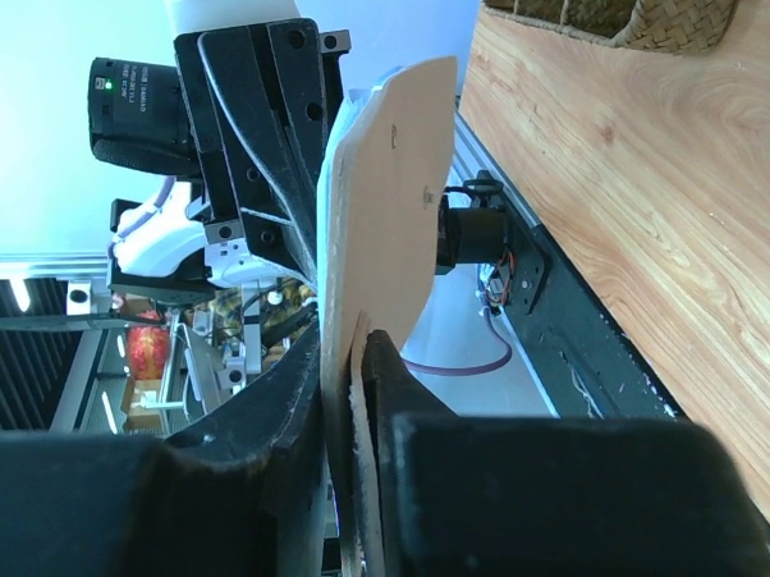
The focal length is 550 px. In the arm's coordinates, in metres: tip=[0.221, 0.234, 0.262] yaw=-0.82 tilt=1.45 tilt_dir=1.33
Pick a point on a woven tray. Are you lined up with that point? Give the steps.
Woven tray: pixel (646, 7)
Where the gripper would land if lowered vertically: right of the picture
Offset right in the picture ≈ -0.100 m
Offset up in the picture ≈ 0.178 m
Picture right, in the arm's axes = (cos(yaw), sin(yaw)) = (cos(-0.82), sin(-0.82)) = (0.682, -0.731)
Picture up, in the arm's axes = (-sin(yaw), cos(yaw)) = (0.731, 0.682)
Move = offset right × picture right + offset up × picture up = -0.100 × (0.682, -0.731) + 0.178 × (0.731, 0.682) = (0.062, 0.194) m
Goal = tip + move = (0.221, 0.234) + (0.062, 0.194) = (0.283, 0.428) m
Distance to move = √(0.062² + 0.194²) = 0.204 m
Lined up (within 0.02 m)? 0.204 ≥ 0.02, so no
